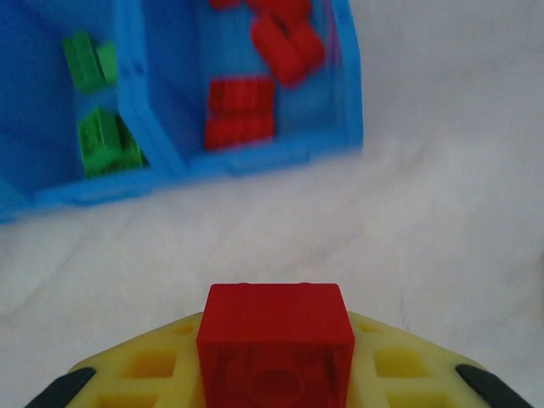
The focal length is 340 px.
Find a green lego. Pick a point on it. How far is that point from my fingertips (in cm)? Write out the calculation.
Where the fingertips would meet: at (273, 331), depth ≈ 9.3 cm
Green lego: at (86, 72), depth ≈ 35.1 cm
Ahead = object depth − fingertip depth = 35.1 − 9.3 = 25.8 cm
Right of the fingertips ≈ -19.4 cm
Down from the fingertips ≈ -17.6 cm
Distance = √(ahead² + right² + down²) = √(25.8² + (-19.4)² + (-17.6)²) = 36.8 cm
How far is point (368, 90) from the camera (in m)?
0.311
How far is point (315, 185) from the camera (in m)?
0.306
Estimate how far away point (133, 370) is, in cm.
7.1
